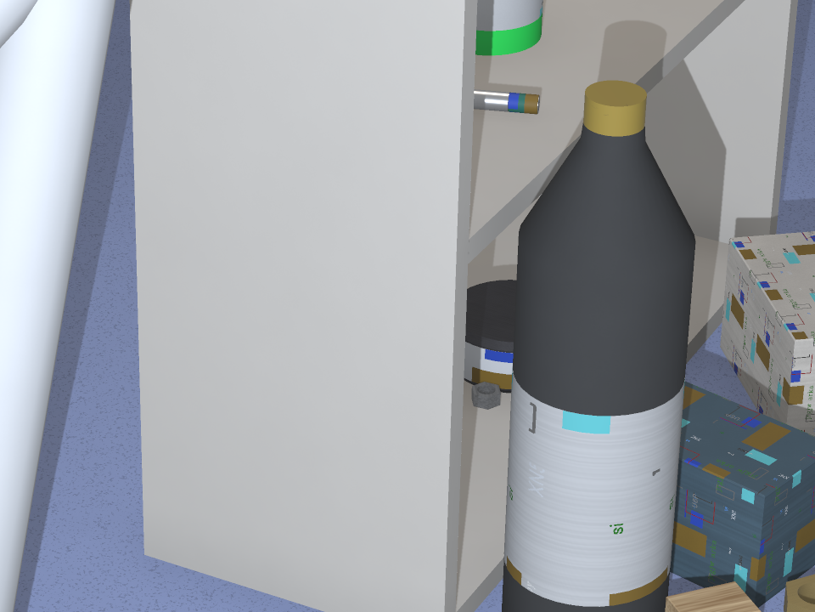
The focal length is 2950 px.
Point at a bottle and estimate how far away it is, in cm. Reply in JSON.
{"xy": [598, 374], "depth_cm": 145.5}
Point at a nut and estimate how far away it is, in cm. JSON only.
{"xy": [486, 395], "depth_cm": 173.9}
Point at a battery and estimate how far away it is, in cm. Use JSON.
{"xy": [506, 101], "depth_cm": 157.2}
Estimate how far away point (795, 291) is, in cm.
174.2
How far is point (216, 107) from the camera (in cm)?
146.8
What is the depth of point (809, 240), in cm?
179.9
